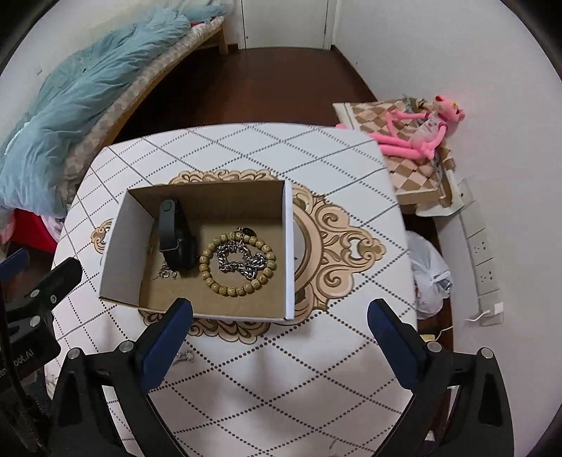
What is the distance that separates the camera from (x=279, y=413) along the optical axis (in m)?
0.17

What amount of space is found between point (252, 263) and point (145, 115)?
4.879 ft

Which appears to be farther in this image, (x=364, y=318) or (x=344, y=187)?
(x=344, y=187)

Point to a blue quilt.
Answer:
[71, 95]

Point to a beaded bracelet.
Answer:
[239,292]

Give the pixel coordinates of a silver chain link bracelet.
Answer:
(243,262)

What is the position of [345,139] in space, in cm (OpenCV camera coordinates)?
(10.7, -16.1, 31.3)

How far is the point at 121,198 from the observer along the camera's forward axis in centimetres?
18.5

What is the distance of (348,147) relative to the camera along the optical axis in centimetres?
30.6

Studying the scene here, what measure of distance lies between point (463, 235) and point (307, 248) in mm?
610

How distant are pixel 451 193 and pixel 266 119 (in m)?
0.91

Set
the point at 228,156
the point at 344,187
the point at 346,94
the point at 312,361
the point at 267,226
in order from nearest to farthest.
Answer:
1. the point at 312,361
2. the point at 267,226
3. the point at 344,187
4. the point at 228,156
5. the point at 346,94

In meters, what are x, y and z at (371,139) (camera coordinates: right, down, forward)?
(0.158, -0.171, 0.318)

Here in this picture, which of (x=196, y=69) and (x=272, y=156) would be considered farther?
(x=196, y=69)

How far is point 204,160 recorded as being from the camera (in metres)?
0.29

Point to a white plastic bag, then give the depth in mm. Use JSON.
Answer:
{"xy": [429, 271], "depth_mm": 505}

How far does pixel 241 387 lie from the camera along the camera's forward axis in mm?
181

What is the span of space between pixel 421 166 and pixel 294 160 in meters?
0.57

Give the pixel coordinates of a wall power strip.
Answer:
(485,253)

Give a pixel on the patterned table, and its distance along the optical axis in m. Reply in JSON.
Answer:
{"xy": [246, 148], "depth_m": 0.303}

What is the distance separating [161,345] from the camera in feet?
0.24

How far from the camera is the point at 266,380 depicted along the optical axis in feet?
0.61

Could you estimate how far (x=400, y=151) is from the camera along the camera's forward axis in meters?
0.59
